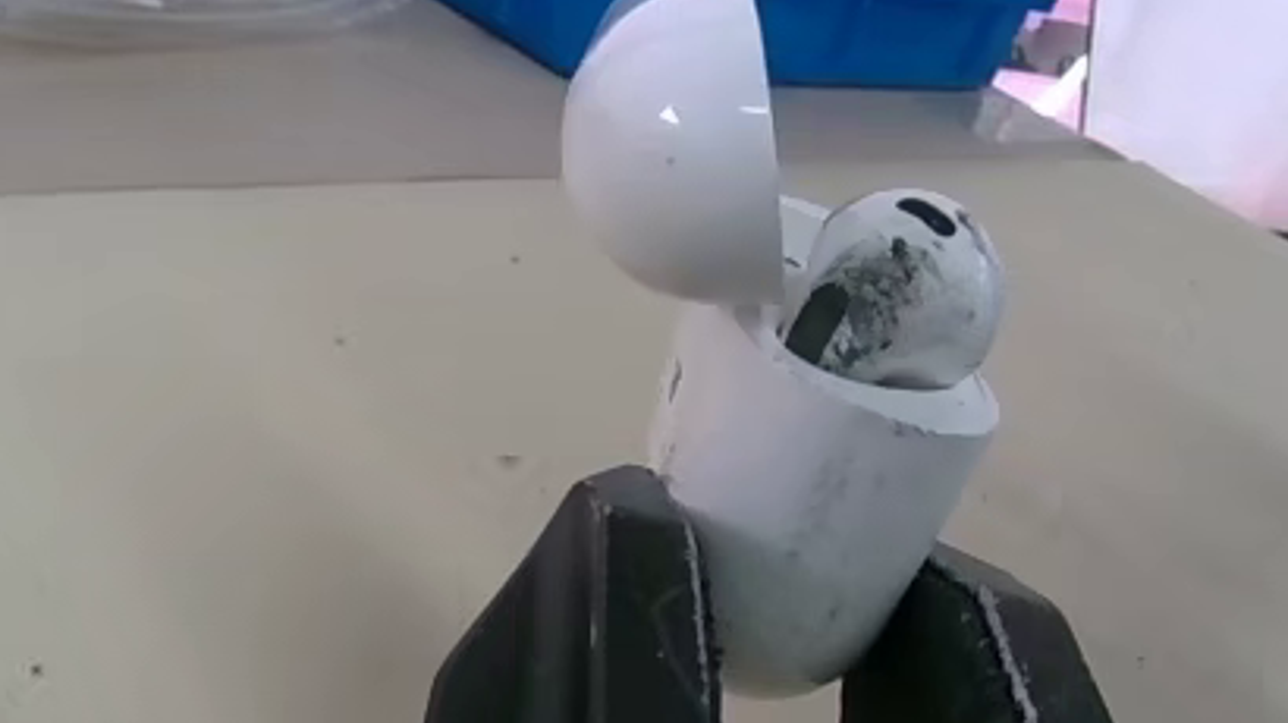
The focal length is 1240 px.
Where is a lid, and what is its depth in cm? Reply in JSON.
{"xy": [670, 146], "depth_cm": 7.1}
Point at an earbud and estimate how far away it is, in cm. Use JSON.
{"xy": [900, 293], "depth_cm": 7.3}
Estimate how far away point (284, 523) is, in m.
0.209
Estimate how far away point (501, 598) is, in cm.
8.1
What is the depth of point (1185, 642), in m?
0.267
